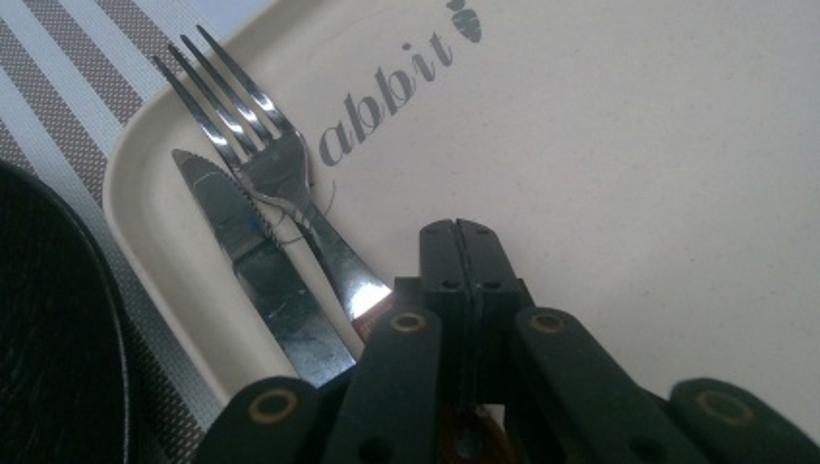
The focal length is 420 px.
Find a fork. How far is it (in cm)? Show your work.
Position in the image: (271, 169)
Edges: (250, 192), (307, 151)
Span in the image = √((307 - 250)² + (192 - 151)²) = 70 px
Actual span ≈ 2.2 cm
Depth = focal length · actual span / span in the image = 420 · 2.2 / 70 = 13.2 cm
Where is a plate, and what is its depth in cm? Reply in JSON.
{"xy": [596, 128], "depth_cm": 12.0}
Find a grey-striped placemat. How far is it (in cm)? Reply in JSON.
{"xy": [80, 78], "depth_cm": 16.2}
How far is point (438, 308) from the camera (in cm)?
7.5
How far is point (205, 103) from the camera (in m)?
0.138
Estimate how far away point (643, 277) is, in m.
0.106
